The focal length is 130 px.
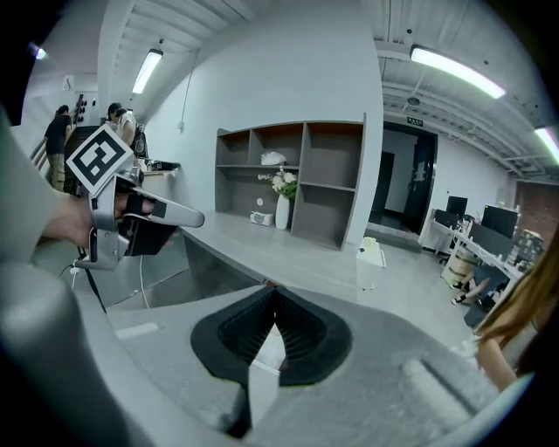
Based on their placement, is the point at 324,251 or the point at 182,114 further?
the point at 182,114

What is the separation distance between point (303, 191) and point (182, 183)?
146.8cm

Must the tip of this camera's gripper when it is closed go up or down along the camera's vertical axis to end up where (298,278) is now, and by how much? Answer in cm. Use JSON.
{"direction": "down", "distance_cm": 11.6}

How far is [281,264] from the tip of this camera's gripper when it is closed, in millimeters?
340

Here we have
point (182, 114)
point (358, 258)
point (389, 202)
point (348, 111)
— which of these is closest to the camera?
point (348, 111)

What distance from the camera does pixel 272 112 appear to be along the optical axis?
26.18 inches

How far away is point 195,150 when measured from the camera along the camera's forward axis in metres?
1.116

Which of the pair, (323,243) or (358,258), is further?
(358,258)

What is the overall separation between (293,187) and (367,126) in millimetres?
468

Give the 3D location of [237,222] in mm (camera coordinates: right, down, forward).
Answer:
(-242, 5, 774)

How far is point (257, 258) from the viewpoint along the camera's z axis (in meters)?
0.449

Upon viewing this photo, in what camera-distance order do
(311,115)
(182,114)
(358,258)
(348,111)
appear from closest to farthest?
(348,111) → (311,115) → (358,258) → (182,114)

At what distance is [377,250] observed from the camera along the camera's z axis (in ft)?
3.163

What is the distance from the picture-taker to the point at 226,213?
918 millimetres

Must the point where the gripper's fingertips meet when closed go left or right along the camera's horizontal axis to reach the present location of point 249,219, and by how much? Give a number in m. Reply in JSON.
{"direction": "left", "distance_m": 0.175}

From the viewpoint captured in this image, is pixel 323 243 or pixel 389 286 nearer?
pixel 323 243

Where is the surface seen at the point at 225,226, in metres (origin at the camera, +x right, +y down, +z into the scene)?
(-0.282, 0.028, 0.692)

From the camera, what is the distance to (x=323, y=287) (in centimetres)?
34.0

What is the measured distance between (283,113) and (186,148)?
120.4 centimetres

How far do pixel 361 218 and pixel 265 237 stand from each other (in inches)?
18.83

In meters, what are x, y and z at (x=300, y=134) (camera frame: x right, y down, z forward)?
(0.120, -0.467, 0.625)

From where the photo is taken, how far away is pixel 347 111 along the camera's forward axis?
0.487 m

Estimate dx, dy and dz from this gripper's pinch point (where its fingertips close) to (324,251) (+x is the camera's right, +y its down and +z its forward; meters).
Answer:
(0.208, 0.077, 0.432)

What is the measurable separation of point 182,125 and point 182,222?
1837 millimetres

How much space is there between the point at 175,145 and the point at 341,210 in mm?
2023

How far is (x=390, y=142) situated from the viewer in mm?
2613

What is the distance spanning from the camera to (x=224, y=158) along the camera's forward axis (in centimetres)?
86.7
